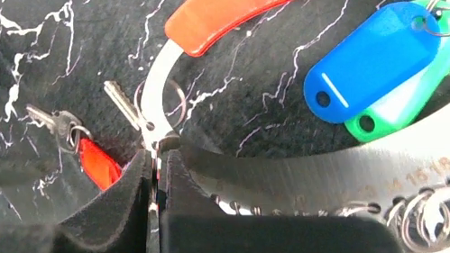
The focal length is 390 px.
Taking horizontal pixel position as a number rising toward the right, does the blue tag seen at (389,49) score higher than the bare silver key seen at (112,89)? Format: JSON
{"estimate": "yes"}
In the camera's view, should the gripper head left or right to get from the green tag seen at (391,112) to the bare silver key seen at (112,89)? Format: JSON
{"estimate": "left"}
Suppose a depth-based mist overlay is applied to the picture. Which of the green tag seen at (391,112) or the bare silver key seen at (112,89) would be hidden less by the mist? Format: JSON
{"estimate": "the green tag"}
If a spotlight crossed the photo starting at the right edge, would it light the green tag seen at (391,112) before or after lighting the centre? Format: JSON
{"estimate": "before"}
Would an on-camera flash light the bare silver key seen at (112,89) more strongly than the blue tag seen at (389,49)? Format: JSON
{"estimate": "no"}
